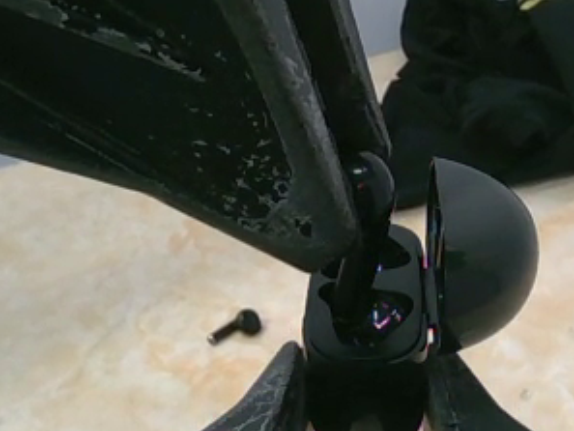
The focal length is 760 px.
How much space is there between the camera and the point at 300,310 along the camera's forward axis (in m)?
0.480

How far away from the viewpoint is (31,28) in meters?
0.089

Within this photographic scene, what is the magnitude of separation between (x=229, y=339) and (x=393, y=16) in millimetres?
562

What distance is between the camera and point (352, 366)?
4.43 inches

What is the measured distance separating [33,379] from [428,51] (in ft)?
1.596

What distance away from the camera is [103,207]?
2.035 feet

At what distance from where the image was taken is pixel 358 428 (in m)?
0.117

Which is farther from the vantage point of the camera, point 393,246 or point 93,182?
point 93,182

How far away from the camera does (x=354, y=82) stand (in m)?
0.108

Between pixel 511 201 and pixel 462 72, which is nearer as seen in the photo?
pixel 511 201

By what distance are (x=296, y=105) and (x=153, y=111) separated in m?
0.018

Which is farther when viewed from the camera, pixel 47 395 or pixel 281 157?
pixel 47 395

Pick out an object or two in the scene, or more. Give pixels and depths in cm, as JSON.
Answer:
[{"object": "loose earbud", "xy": [236, 327], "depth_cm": 46.9}, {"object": "charging case", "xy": [476, 261], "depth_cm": 11.5}, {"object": "held earbud", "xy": [372, 198], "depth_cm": 11.2}]

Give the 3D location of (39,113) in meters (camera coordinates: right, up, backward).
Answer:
(-0.030, 0.013, -0.100)

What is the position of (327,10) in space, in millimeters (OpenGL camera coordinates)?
(6, 27, -102)

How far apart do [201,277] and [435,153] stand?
0.204 meters

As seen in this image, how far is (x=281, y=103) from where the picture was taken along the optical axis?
90 millimetres

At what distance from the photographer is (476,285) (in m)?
0.113
